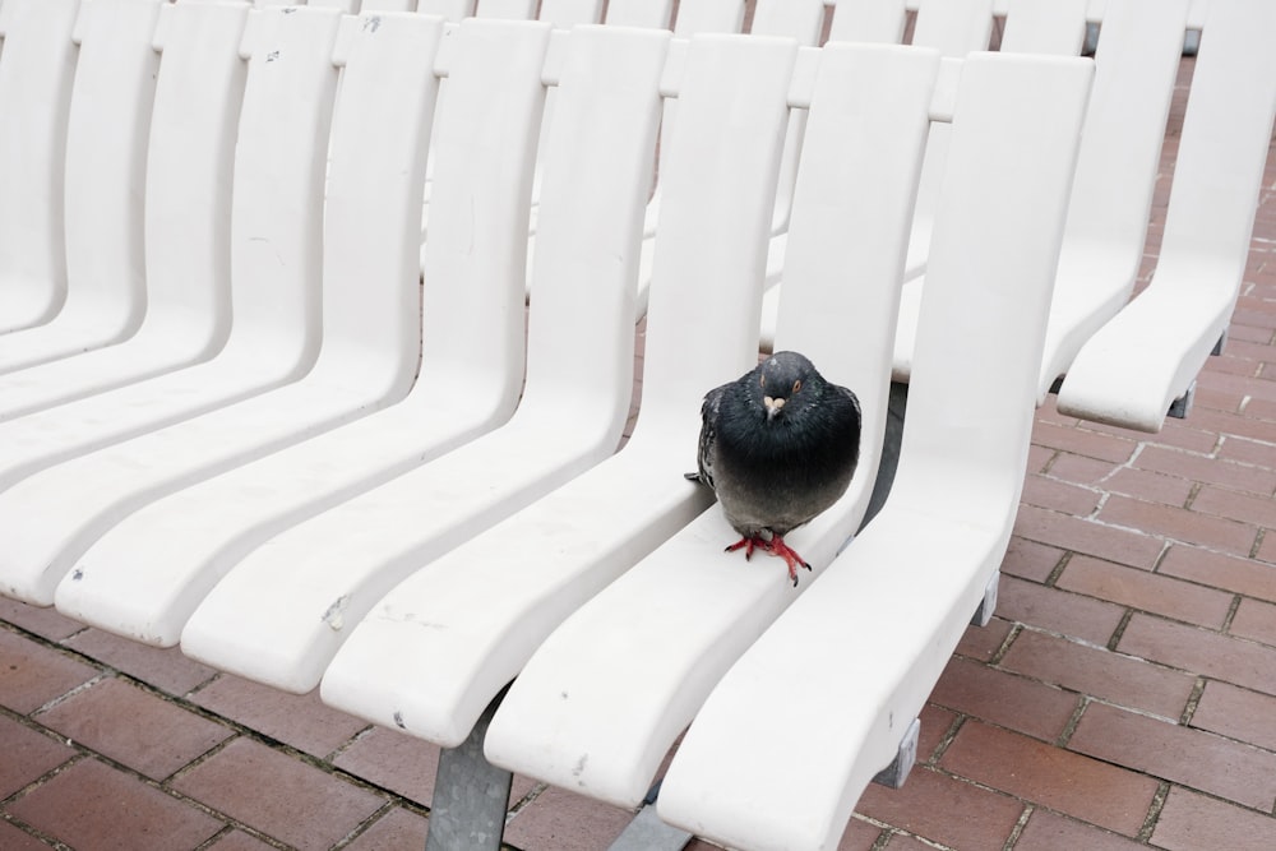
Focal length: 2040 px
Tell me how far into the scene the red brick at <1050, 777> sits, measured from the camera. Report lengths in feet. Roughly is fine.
7
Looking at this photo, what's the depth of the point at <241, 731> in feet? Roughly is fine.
7
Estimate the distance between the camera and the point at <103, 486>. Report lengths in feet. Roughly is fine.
5
